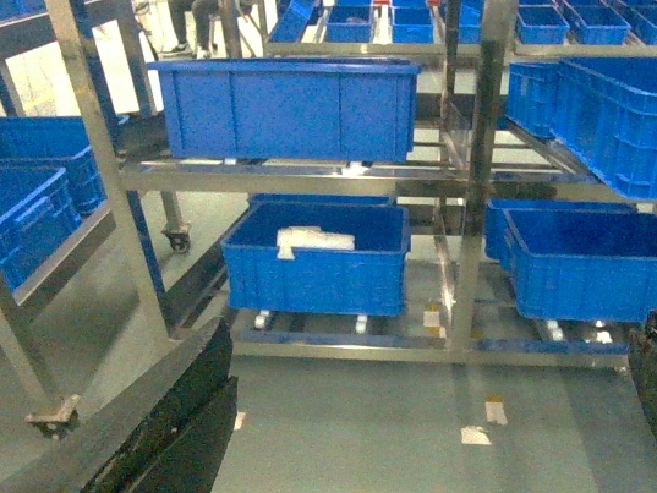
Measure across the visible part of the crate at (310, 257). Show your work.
Physical size ~ 40.6 cm
Edges: (224, 254), (404, 262)
Size in the image = sqrt((404 - 224)**2 + (262 - 254)**2) = 180 px
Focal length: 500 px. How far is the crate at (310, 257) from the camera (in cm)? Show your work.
Depth = focal length * physical size / size in the image = 500 * 40.6 / 180 = 112.8 cm
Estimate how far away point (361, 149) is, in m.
0.897
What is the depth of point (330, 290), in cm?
114.0
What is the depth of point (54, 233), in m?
1.145
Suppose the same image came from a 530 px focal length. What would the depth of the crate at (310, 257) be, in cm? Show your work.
Depth = focal length * physical size / size in the image = 530 * 40.6 / 180 = 119.5 cm
